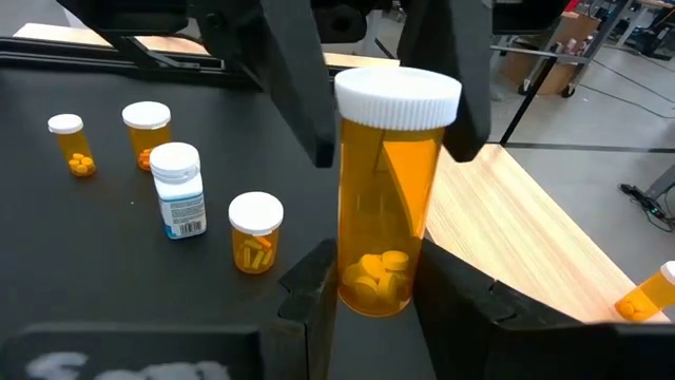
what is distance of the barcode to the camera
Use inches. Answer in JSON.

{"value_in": 12.8}

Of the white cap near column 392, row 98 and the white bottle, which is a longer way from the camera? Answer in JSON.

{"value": "white bottle"}

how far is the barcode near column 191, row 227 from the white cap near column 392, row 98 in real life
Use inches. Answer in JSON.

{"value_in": 12.1}

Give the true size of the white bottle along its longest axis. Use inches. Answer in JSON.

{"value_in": 3.5}

